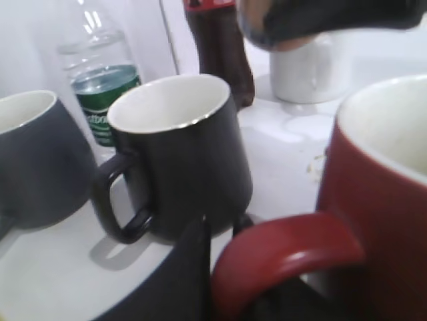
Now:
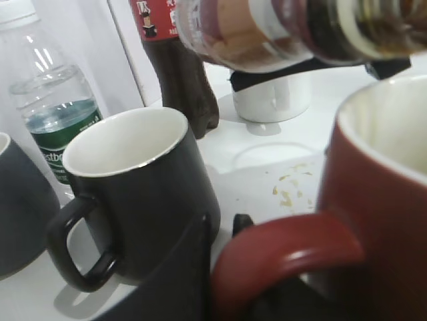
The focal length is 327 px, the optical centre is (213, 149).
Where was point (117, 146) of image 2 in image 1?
[157, 111]
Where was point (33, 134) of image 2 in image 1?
[77, 95]
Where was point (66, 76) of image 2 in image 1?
[111, 40]
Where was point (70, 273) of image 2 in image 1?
[110, 224]
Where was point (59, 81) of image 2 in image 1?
[105, 44]
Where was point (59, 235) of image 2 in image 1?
[103, 185]
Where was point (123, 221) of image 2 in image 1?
[161, 180]
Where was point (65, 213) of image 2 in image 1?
[109, 166]
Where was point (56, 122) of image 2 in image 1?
[100, 85]
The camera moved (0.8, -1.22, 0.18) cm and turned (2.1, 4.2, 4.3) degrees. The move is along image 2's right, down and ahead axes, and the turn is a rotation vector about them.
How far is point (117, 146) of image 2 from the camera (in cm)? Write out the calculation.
Match in image 1: (157, 111)
Lens distortion: small
Corrected for the turn = (157, 111) rotated by (-2.1, -4.2, -4.3) degrees = (130, 128)
Parallax in y = 128 - 146 = -18 px
Pixels from centre = 128 - 149 = -21 px
Depth = (focal length * move down - pixels from centre * move ahead) / parallax = (327 * (-1.22) - (-21) * 0.18) / (-18) = (-398.94 - (-3.78)) / (-18) = -395.16 / (-18) = 22.0 cm
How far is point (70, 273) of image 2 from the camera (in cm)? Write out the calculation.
Match in image 1: (110, 224)
Lens distortion: small
Corrected for the turn = (110, 224) rotated by (-2.1, -4.2, -4.3) degrees = (89, 248)
Parallax in y = 248 - 273 = -25 px
Pixels from centre = 248 - 149 = 99 px
Depth = (focal length * move down - pixels from centre * move ahead) / parallax = (327 * (-1.22) - 99 * 0.18) / (-25) = (-398.94 - 17.82) / (-25) = -416.76 / (-25) = 16.7 cm
